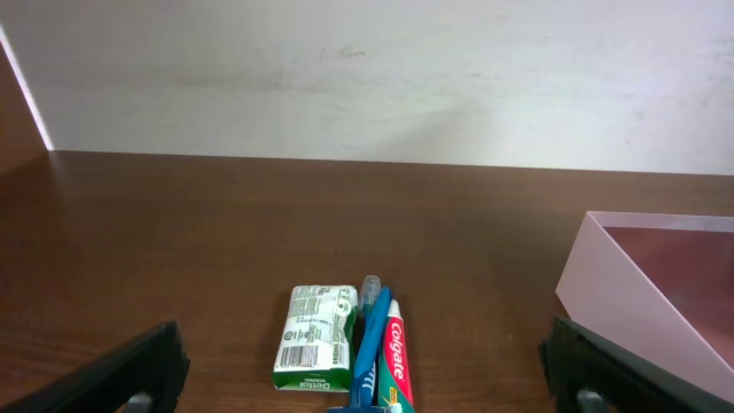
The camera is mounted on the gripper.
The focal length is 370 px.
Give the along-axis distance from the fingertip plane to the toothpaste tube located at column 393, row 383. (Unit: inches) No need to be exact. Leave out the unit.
4

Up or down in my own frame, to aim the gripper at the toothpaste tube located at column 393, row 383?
down

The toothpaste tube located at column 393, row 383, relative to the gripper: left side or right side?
right

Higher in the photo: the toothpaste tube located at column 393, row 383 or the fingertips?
the fingertips

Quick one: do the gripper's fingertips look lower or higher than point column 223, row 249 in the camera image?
lower

